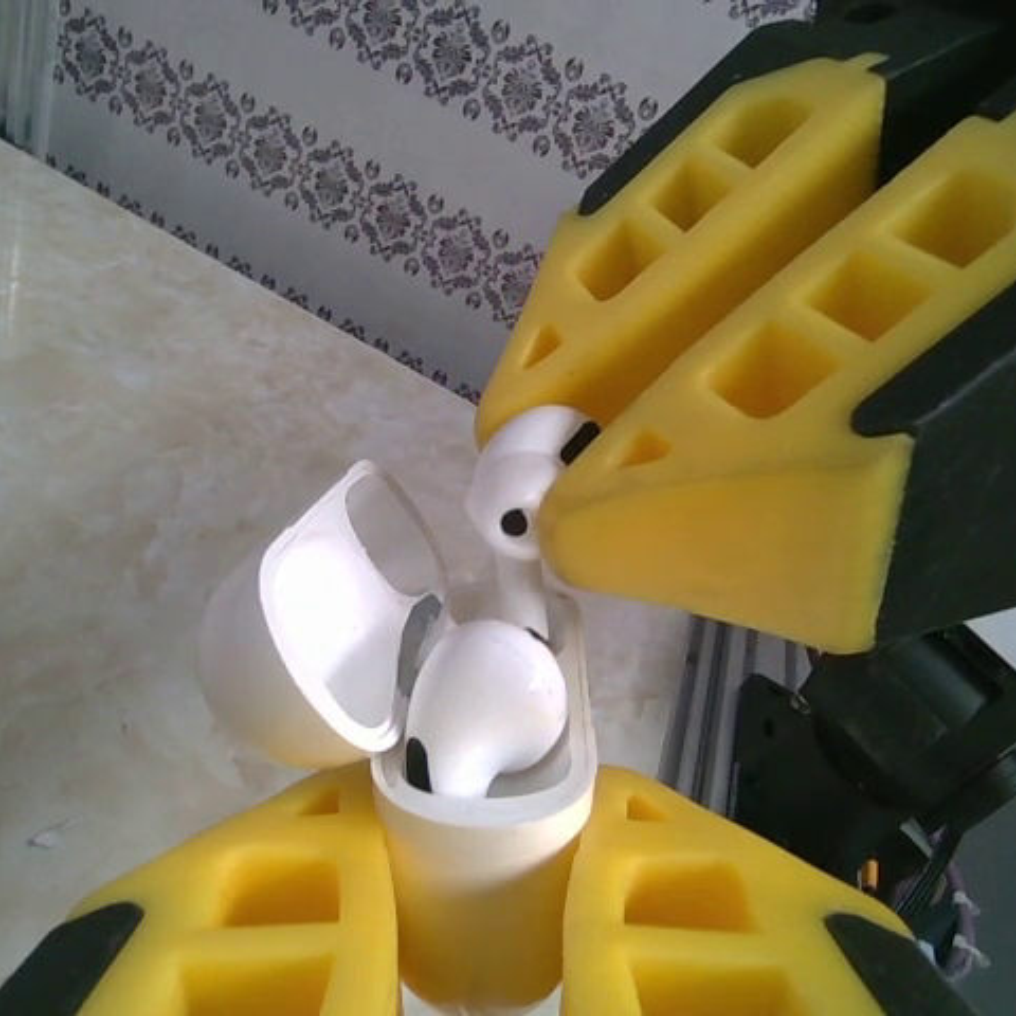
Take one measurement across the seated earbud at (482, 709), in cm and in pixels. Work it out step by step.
Physical size ≈ 1.5 cm
Edge pixels: (409, 709), (566, 709)
Apparent size = 566 − 409 = 157 px
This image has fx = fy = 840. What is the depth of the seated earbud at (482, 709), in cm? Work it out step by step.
Depth = focal length × physical size / apparent size = 840 × 1.5 / 157 = 8.0 cm
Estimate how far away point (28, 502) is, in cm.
40.3
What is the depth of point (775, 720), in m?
0.482
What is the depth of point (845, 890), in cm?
6.5
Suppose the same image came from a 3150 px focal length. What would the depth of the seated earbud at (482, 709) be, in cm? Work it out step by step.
Depth = focal length × physical size / apparent size = 3150 × 1.5 / 157 = 30.1 cm
